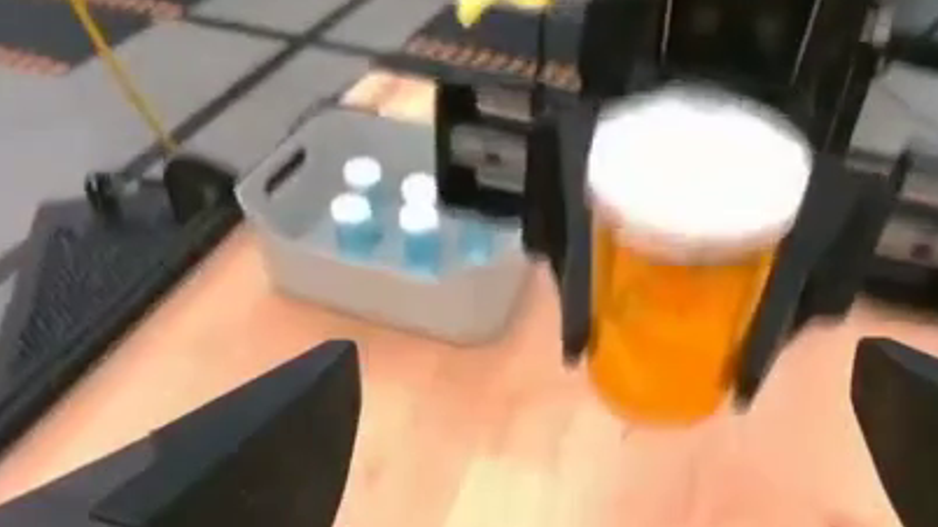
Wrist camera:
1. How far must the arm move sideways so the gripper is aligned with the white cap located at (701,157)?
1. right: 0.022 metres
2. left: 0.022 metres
1
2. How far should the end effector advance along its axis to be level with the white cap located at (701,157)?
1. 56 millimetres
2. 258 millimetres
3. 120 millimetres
1
